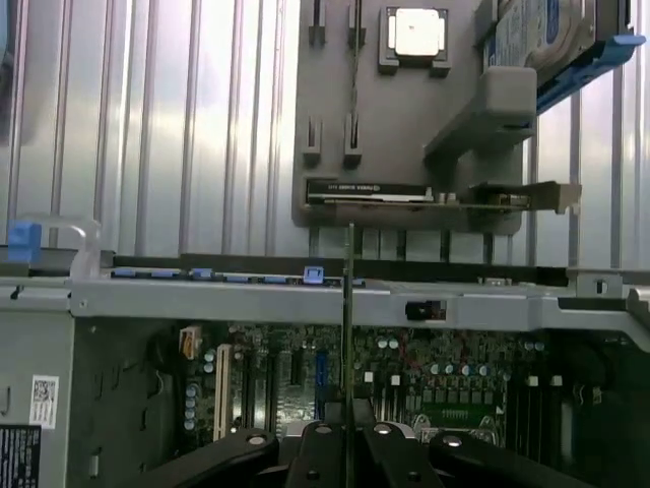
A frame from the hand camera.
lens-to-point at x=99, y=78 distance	36.5 cm
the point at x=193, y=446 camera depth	33.1 cm
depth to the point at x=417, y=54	34.9 cm
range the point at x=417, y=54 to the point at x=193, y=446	38.7 cm
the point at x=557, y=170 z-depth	36.8 cm
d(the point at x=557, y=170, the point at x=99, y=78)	43.2 cm
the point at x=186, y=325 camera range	33.6 cm
